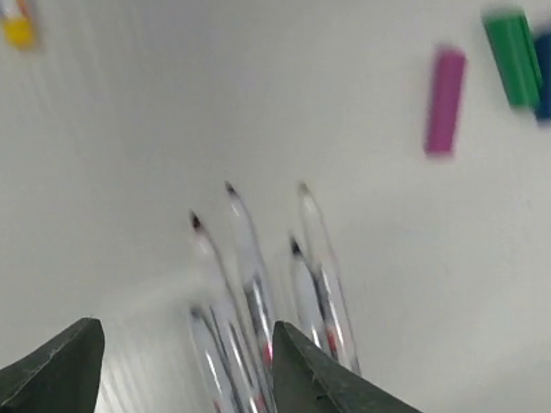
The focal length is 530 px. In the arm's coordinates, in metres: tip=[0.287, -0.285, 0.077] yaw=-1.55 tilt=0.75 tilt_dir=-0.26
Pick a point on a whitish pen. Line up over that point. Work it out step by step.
Whitish pen: at (318, 244)
Spot straight below the gripper: (173, 289)
Offset right in the image ≈ 0.061 m
Offset up in the image ≈ 0.017 m
Image right, in the arm's axes = (cos(yaw), sin(yaw)) = (cos(-1.55), sin(-1.55)) = (0.021, -1.000)
Image up, in the arm's axes = (-sin(yaw), cos(yaw)) = (1.000, 0.021)
Move = offset right × image right + offset up × image up = 0.061 × (0.021, -1.000) + 0.017 × (1.000, 0.021) = (0.018, -0.061) m
Goal = tip + move = (0.287, -0.285) + (0.018, -0.061) = (0.305, -0.346) m
Distance to move = √(0.018² + (-0.061)²) = 0.064 m
Lined up to begin with (within 0.02 m)? 0.064 ≥ 0.02, so no
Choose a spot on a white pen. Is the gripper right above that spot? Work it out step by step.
White pen: at (223, 305)
Spot straight below the gripper: (173, 289)
Offset right in the image ≈ 0.020 m
Offset up in the image ≈ -0.006 m
Image right, in the arm's axes = (cos(yaw), sin(yaw)) = (cos(-1.55), sin(-1.55)) = (0.021, -1.000)
Image up, in the arm's axes = (-sin(yaw), cos(yaw)) = (1.000, 0.021)
Move = offset right × image right + offset up × image up = 0.020 × (0.021, -1.000) + (-0.006) × (1.000, 0.021) = (-0.006, -0.020) m
Goal = tip + move = (0.287, -0.285) + (-0.006, -0.020) = (0.281, -0.305) m
Distance to move = √((-0.006)² + (-0.020)²) = 0.021 m
Lined up (within 0.02 m)? 0.021 ≥ 0.02, so no
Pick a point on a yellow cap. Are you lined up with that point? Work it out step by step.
Yellow cap: at (19, 35)
Spot straight below the gripper: (173, 289)
Offset right in the image ≈ -0.053 m
Offset up in the image ≈ 0.093 m
Image right, in the arm's axes = (cos(yaw), sin(yaw)) = (cos(-1.55), sin(-1.55)) = (0.021, -1.000)
Image up, in the arm's axes = (-sin(yaw), cos(yaw)) = (1.000, 0.021)
Move = offset right × image right + offset up × image up = -0.053 × (0.021, -1.000) + 0.093 × (1.000, 0.021) = (0.092, 0.055) m
Goal = tip + move = (0.287, -0.285) + (0.092, 0.055) = (0.379, -0.230) m
Distance to move = √(0.092² + 0.055²) = 0.107 m
Lined up (within 0.02 m)? 0.107 ≥ 0.02, so no
